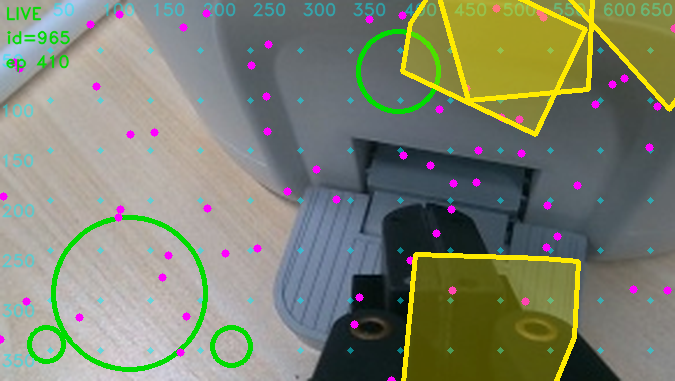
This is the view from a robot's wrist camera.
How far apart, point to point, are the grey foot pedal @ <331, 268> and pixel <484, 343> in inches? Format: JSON {"result_in": 1.3}
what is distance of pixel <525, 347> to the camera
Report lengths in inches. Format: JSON {"result_in": 2.5}
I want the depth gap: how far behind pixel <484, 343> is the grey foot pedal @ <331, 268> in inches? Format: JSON {"result_in": 1.0}
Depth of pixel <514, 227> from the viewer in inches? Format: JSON {"result_in": 3.7}
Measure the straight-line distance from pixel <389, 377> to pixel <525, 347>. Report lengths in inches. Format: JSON {"result_in": 0.7}
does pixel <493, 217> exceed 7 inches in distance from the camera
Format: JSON {"result": false}
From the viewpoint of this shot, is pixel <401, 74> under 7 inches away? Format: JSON {"result": true}
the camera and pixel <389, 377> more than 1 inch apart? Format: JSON {"result": true}
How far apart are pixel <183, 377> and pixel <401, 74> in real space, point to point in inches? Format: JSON {"result_in": 3.4}
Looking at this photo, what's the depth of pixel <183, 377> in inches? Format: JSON {"result_in": 4.7}
